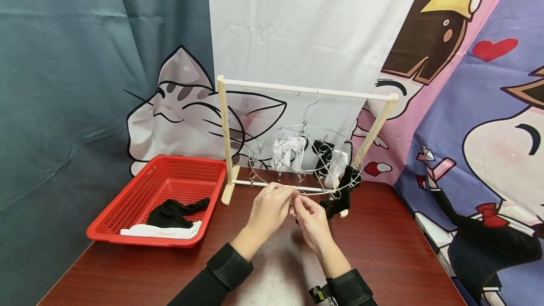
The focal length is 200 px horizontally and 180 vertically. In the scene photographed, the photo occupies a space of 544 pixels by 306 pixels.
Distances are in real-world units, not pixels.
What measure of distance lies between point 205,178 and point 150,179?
7.25 inches

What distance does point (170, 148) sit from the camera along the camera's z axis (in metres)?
0.848

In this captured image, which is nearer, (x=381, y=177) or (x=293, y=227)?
(x=293, y=227)

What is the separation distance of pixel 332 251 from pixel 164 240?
1.284 ft

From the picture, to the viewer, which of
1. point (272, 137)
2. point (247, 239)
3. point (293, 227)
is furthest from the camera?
point (272, 137)

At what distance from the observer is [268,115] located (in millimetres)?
719

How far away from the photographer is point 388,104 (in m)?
0.514

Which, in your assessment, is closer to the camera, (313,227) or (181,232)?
(313,227)

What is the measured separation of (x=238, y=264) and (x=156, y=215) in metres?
0.398

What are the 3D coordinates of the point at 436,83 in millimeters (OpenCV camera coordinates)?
(468, -229, 600)

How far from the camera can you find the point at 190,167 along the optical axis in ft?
2.485

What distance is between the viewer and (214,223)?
0.649 m

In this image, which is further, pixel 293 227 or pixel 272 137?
pixel 272 137

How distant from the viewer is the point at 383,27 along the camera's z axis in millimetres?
531

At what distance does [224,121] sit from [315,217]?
14.13 inches

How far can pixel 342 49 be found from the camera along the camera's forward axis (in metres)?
0.571

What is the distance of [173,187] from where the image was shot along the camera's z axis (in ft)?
2.488

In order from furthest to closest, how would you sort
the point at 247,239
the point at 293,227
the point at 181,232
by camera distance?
the point at 293,227 → the point at 181,232 → the point at 247,239

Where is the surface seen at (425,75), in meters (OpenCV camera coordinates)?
(0.413, -0.243, 0.569)

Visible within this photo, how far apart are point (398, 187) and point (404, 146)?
25.9cm

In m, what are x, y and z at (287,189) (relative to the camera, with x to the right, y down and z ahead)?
(0.018, 0.082, 0.418)

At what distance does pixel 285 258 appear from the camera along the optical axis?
58.0 centimetres

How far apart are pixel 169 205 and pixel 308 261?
470 mm
